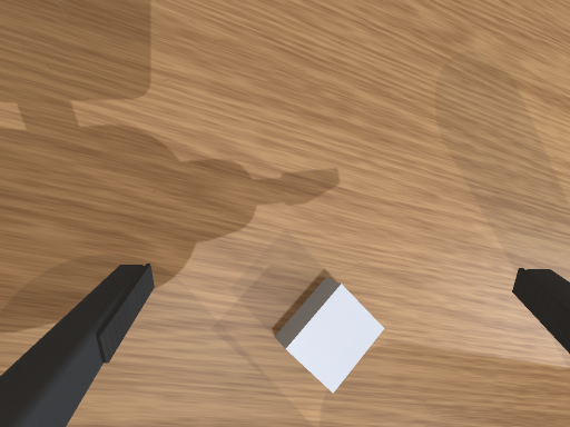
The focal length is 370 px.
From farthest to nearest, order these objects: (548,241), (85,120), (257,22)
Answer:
(548,241) → (257,22) → (85,120)

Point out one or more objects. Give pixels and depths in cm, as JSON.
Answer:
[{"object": "block", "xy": [330, 333], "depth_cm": 17.4}]

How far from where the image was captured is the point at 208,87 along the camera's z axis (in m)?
0.17

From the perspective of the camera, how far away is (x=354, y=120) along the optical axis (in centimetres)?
19.8

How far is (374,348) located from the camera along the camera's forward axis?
20.1 cm

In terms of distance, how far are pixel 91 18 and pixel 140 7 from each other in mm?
21

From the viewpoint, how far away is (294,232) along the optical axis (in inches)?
7.38

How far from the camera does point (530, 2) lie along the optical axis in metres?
0.24

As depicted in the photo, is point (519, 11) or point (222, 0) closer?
point (222, 0)

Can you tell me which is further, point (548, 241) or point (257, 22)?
point (548, 241)

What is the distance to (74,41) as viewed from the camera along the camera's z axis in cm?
15.8

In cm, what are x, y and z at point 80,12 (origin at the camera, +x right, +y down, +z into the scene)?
(-8.7, -8.5, 15.8)

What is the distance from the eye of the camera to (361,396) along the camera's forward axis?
199 mm

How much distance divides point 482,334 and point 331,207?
4.91 inches

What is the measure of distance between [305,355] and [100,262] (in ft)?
0.33

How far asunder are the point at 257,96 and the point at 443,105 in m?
0.11

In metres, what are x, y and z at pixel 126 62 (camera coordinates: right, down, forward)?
(-0.070, -0.066, 0.164)

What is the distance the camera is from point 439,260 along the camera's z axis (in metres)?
0.21
